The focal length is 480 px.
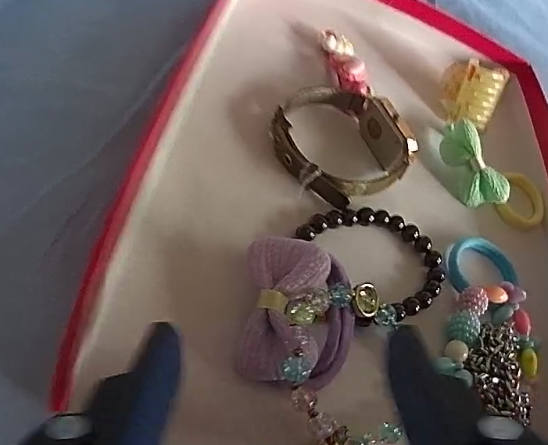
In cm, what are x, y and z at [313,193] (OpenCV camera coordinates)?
(1.6, -1.2, 20.0)

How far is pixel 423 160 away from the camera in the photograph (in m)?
0.238

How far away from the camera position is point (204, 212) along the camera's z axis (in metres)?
0.178

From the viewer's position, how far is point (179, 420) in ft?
0.444

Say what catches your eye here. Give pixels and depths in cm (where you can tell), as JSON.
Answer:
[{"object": "lilac fabric bow", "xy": [288, 265], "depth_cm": 15.8}, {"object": "pale beaded bracelet", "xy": [345, 434]}, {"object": "dark metal chain", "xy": [502, 379]}, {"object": "shallow red-rimmed white box", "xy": [181, 137], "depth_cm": 19.4}]

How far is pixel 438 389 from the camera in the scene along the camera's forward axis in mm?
87

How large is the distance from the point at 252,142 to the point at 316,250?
6.8 cm

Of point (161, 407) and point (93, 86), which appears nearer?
point (161, 407)

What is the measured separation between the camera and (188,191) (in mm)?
181

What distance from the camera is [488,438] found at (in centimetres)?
7.3

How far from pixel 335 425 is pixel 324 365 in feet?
0.067

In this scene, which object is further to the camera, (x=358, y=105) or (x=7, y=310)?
(x=358, y=105)

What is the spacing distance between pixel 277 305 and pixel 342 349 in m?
0.028

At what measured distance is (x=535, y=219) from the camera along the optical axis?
0.779 ft

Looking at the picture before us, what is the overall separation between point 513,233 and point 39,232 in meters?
0.224

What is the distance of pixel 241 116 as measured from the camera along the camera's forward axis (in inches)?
8.30

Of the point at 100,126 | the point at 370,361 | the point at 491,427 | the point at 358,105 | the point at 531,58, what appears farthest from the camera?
the point at 531,58

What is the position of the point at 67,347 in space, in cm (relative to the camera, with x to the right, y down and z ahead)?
(-5.2, 3.1, 11.0)
